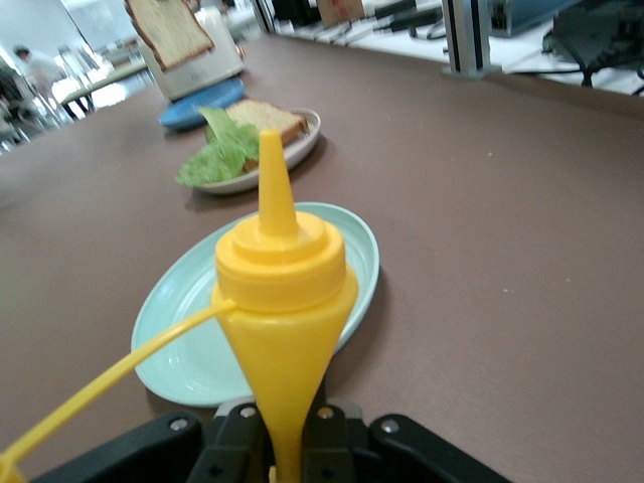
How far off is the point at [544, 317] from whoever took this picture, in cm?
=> That's 22.6 centimeters.
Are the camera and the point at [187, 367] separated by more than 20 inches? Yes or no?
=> No.
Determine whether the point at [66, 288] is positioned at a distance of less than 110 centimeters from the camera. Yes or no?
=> Yes.
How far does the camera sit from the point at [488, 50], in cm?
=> About 51.2 centimeters.
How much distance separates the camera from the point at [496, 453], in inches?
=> 7.1 inches.
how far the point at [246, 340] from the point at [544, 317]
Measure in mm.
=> My estimate is 194 millimeters.
